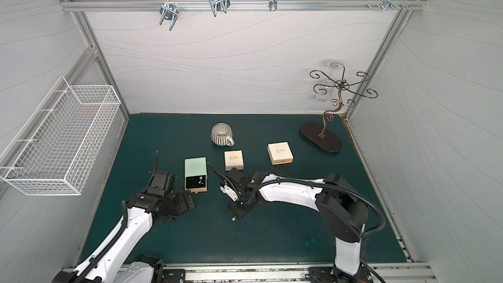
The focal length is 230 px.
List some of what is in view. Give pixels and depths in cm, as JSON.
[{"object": "black metal jewelry stand", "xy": [315, 132], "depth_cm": 113.6}, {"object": "grey ribbed ceramic cup", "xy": [220, 130], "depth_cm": 105.8}]
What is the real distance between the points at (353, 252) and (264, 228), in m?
0.353
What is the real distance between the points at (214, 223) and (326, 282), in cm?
41.4
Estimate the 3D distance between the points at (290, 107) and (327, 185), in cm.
72.8
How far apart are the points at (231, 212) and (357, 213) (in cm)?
40.5
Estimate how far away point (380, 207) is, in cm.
93.4
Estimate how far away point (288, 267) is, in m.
0.783
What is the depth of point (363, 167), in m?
1.054
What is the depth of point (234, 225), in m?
0.872
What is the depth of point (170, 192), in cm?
68.5
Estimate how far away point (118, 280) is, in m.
0.534
